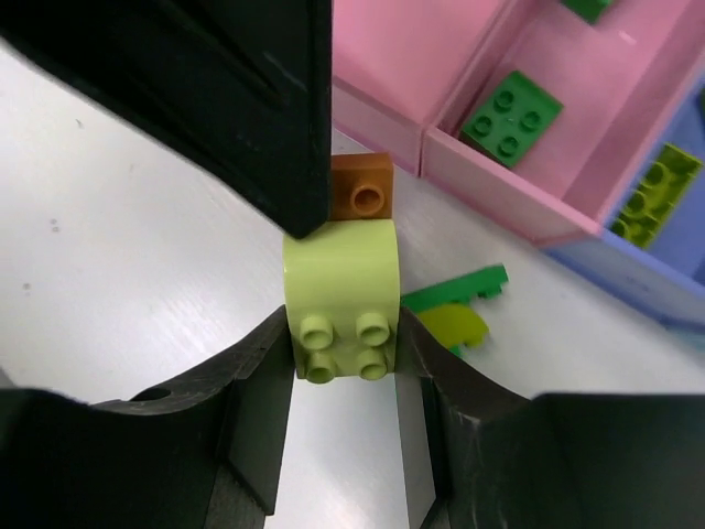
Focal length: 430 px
Where in the image do you see a pale yellow-green brick, and how far from the camera (in m)?
(342,270), 0.120 metres

Find a dark green flat brick. Give the pixel, then the depth in m.
(512,110), 0.212 metres

